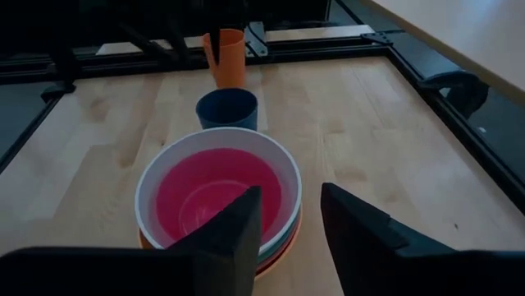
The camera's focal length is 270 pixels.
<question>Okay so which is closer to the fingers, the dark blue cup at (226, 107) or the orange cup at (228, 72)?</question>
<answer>I'd say the dark blue cup.</answer>
